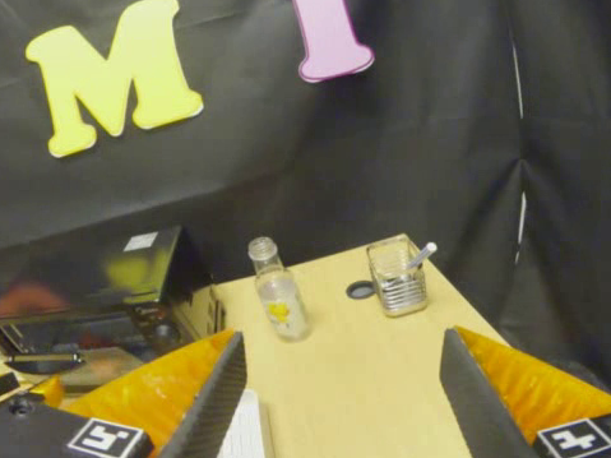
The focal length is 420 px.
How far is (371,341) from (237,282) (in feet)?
1.074

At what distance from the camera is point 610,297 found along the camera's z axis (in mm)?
715

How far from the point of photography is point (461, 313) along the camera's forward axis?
56.3cm

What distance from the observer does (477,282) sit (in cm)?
102.1

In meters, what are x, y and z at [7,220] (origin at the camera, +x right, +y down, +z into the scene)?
(-0.630, 0.004, 0.683)

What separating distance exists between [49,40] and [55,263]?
1.698ft

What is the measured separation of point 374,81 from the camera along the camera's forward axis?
76.9 centimetres

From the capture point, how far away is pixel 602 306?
0.743 m

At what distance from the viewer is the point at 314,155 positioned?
0.815 m

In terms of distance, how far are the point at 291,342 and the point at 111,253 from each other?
0.322m

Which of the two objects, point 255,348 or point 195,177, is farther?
point 195,177

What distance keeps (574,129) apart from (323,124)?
533 millimetres

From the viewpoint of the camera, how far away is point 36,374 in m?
0.505

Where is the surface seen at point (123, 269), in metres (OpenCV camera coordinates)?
(-0.261, 0.072, 0.538)

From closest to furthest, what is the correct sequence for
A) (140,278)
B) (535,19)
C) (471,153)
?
(140,278) → (535,19) → (471,153)

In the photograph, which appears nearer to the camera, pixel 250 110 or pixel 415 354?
pixel 415 354

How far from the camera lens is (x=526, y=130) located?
82.6cm

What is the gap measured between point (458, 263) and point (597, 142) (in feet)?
1.595

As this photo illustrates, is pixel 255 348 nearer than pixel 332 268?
Yes

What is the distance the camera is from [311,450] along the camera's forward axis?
1.338 ft

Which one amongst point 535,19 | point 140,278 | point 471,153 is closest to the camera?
point 140,278

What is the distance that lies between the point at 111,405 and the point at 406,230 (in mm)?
865

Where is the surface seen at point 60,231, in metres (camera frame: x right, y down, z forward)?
(-0.523, 0.023, 0.753)
